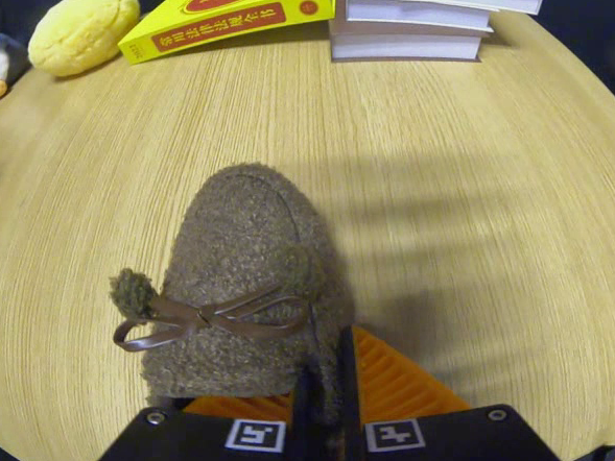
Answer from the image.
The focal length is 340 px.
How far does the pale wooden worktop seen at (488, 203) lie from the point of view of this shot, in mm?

200 mm

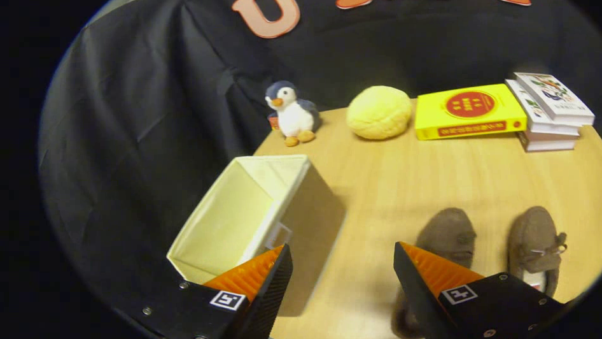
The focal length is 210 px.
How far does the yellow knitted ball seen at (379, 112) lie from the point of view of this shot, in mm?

440 mm

